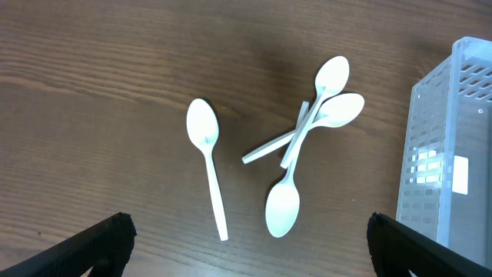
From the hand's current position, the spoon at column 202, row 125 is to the left.
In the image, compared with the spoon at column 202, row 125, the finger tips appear lower.
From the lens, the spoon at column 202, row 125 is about 0.303m away.
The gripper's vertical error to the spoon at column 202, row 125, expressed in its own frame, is 0.046m down.
